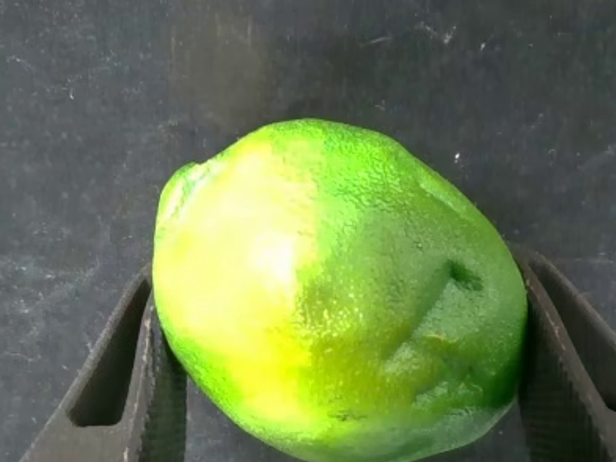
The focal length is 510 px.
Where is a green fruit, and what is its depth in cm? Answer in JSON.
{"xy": [341, 285], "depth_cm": 7.4}
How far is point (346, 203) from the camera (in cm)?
7.6
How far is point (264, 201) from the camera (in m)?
0.077
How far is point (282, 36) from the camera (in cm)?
11.2
